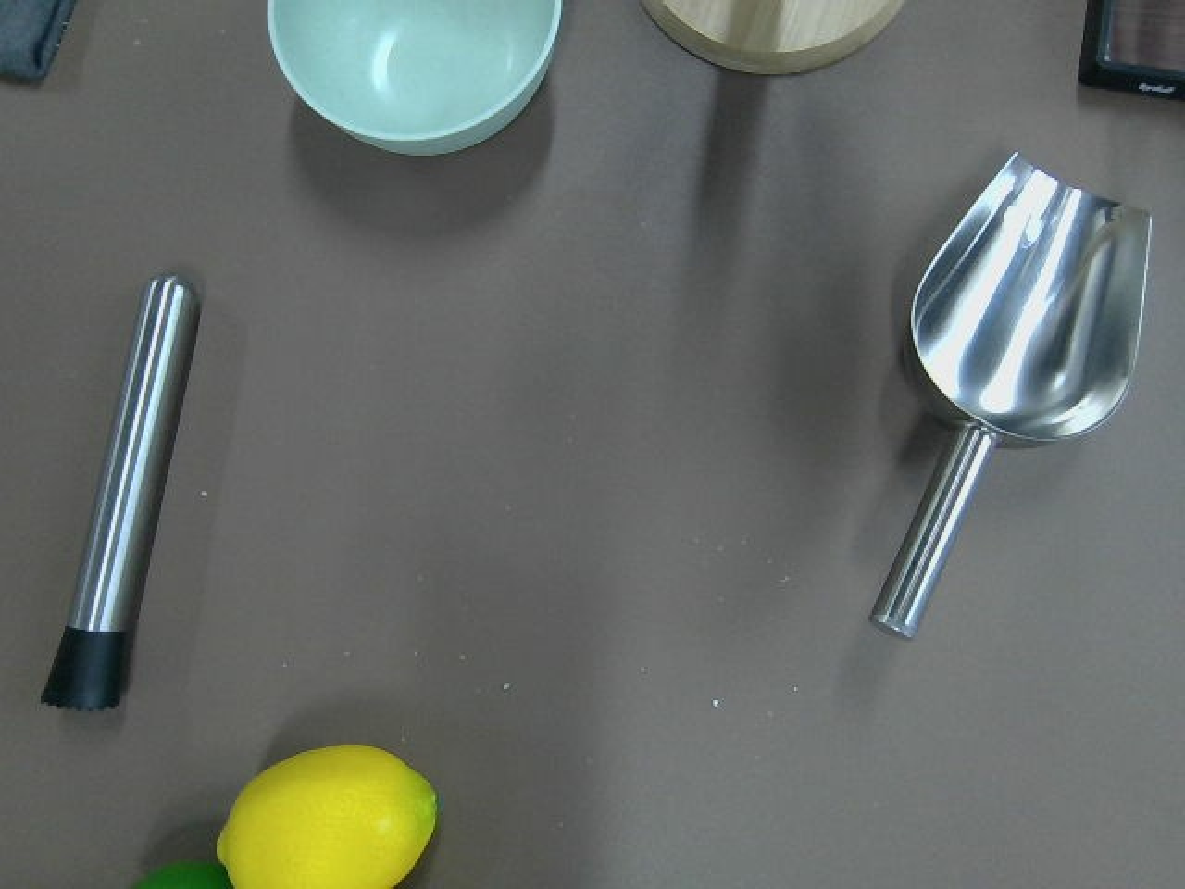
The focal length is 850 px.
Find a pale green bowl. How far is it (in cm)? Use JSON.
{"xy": [413, 75], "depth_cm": 43.5}
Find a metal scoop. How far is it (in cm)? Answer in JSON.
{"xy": [1026, 313], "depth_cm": 38.7}
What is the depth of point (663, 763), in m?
0.391
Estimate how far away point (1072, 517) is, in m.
0.397
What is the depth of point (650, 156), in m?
0.430
